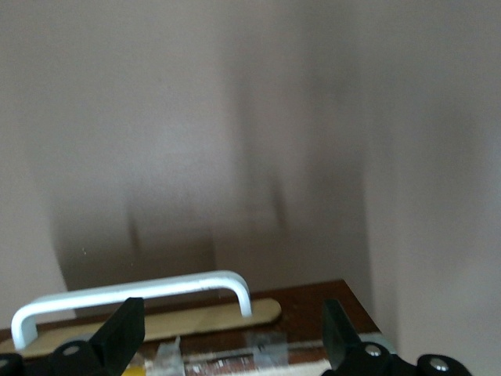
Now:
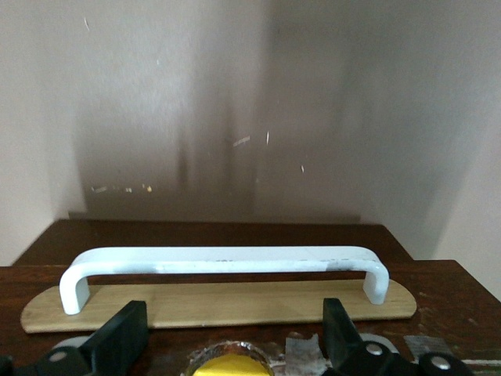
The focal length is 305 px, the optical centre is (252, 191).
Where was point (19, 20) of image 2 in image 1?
[46, 260]
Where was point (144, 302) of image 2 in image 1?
on the gripper
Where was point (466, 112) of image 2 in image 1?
[374, 259]
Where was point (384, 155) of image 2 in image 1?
hidden
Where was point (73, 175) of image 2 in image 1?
hidden
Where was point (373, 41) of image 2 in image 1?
[280, 227]
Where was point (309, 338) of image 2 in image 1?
moved
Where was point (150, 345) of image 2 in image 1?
moved
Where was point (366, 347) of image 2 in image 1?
on the gripper
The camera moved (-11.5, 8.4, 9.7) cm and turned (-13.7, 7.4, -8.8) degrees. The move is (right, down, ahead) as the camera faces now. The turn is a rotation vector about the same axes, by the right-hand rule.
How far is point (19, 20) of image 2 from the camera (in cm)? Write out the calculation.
Same point in image 1: (46, 260)
Lens distortion: small
Corrected for the turn = (46, 260) rotated by (13.7, -7.4, 8.8) degrees = (-17, 151)
Parallax in y = 151 − 20 = 131 px
Pixels from centre = 151 − 191 = -40 px
Depth = (focal length × move down − pixels from centre × move ahead) / parallax = (305 × 8.4 − (-40) × 9.7) / 131 = (2562 − (-388)) / 131 = 2950 / 131 = 22.5 cm
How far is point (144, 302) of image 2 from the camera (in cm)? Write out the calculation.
Same point in image 1: it moves with the camera, so can't triangulate
Depth ≈ 15.1 cm
